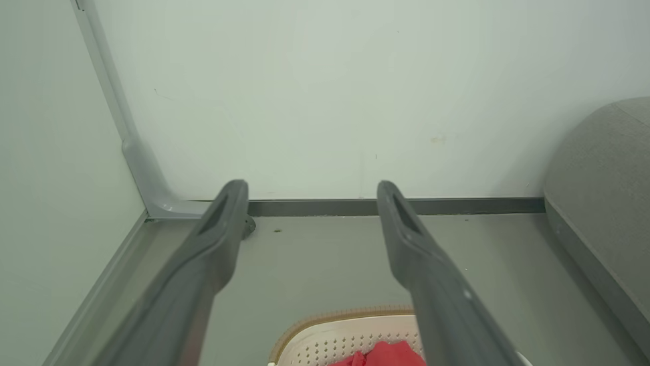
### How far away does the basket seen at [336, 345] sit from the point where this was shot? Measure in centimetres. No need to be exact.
44 centimetres from the camera.

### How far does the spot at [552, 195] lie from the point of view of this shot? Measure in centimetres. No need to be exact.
Roughly 65 centimetres.

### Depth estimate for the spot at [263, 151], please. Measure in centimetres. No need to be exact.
The camera is 66 centimetres from the spot at [263, 151].

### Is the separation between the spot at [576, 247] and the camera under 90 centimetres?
Yep

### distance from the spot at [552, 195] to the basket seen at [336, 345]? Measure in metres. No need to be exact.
Best guess: 0.52 metres.

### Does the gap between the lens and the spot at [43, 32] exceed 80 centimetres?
Nope

